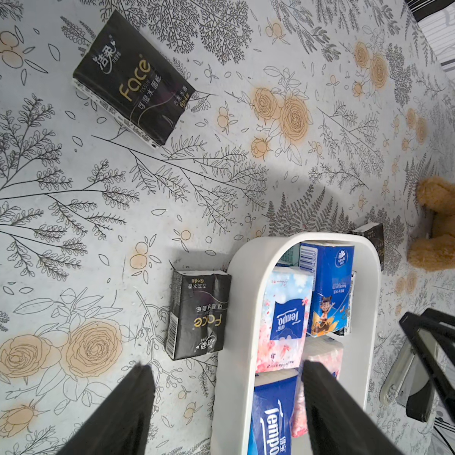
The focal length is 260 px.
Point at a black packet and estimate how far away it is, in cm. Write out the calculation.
Location: (124, 73)
Edges: (110, 112), (159, 53)
Size in pixels = sqrt((159 - 110)^2 + (112 - 53)^2) = 77 px
Actual size: about 4.9 cm
Depth = focal length * actual size / size in pixels = 260 * 4.9 / 77 = 16.5 cm
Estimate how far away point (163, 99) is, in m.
0.171
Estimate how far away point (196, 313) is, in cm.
20.0
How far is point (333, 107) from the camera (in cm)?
29.9
